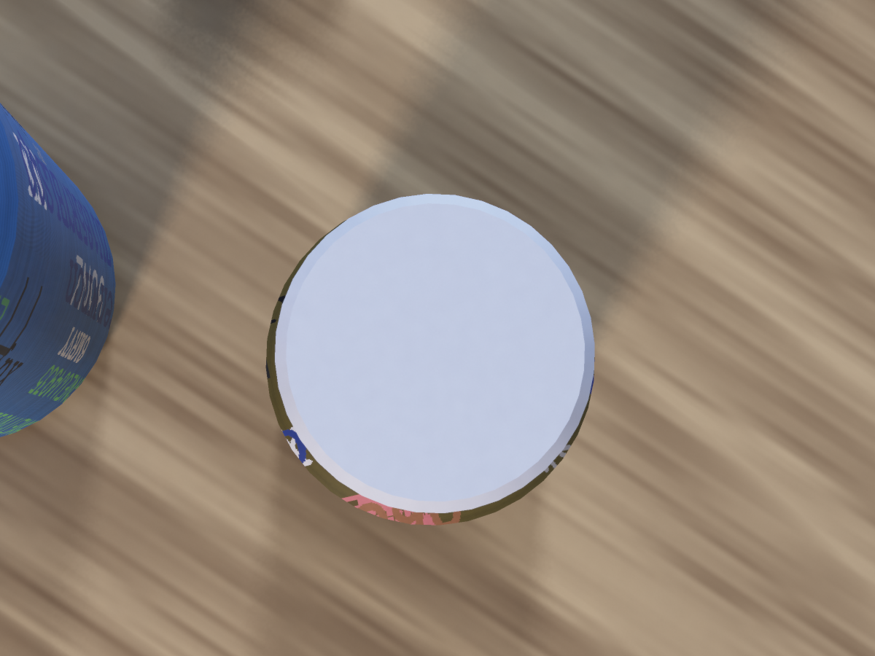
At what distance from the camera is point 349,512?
406 mm

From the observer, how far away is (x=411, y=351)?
1.007 ft

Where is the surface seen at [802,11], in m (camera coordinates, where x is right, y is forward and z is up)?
(0.086, 0.422, 0.075)

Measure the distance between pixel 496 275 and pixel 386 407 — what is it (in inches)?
1.17

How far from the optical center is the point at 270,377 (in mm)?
325

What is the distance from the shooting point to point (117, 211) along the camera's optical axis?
410 millimetres

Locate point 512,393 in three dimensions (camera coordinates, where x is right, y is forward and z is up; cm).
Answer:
(1.3, 30.7, -1.1)

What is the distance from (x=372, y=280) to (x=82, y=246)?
2.98 inches

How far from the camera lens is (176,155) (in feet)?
1.35

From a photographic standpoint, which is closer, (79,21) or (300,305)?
(300,305)

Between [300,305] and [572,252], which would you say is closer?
[300,305]

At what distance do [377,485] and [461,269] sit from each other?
0.04 meters

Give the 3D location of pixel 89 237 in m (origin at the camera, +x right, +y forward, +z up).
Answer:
(-0.071, 0.367, 0.019)

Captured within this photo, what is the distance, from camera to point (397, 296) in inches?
12.12

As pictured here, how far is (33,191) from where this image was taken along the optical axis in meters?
0.30

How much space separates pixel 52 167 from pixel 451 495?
4.17 inches

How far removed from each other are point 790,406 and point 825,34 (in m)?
0.09

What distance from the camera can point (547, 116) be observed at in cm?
41.7

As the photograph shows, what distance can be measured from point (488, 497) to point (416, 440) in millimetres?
16

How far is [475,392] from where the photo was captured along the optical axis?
12.08 inches
